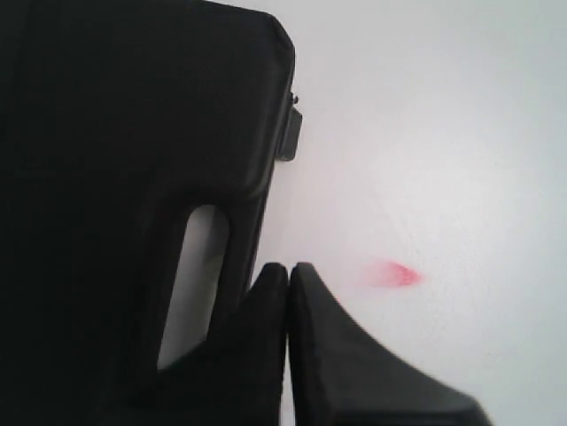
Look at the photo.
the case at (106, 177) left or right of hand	Left
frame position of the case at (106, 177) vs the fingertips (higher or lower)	Higher
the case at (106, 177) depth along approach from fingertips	3 inches
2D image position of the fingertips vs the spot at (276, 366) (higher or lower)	Higher
